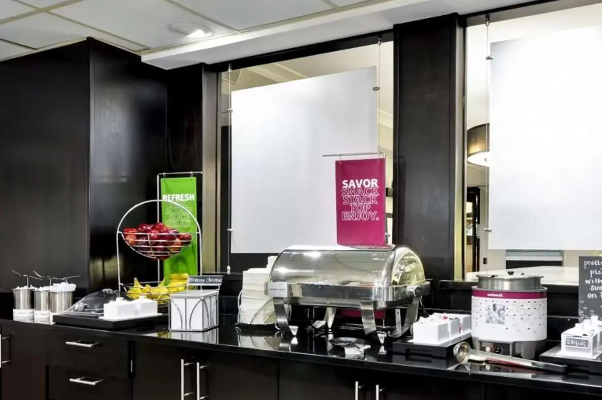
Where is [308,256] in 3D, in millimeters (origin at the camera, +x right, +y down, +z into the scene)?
(46, 274, 2699)

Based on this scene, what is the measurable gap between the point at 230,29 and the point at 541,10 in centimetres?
173

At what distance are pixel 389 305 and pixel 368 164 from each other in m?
1.04

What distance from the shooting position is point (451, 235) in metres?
2.80

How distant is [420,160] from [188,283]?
4.92ft

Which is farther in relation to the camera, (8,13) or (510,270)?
(8,13)

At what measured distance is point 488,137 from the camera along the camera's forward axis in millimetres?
2819

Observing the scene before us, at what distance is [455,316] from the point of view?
2.29 metres

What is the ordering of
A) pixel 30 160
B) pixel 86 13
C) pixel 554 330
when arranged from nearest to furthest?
pixel 554 330
pixel 86 13
pixel 30 160

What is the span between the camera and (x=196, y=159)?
3.92 meters

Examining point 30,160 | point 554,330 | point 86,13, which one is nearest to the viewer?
point 554,330

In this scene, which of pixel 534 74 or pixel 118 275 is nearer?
pixel 534 74

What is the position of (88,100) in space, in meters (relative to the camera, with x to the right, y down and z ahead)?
(-1.23, -0.56, 3.73)

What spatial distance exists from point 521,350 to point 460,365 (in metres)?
0.28

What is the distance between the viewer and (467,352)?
203 centimetres

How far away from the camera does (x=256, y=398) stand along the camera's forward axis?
2381 mm

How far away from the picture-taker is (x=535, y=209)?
264 centimetres

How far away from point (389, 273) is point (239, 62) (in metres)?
2.02

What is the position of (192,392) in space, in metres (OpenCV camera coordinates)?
(-0.48, 0.88, 2.60)

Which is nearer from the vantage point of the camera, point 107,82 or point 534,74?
point 534,74

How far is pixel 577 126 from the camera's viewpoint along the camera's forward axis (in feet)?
8.33

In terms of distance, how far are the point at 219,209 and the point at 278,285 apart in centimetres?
127

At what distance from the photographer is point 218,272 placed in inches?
149
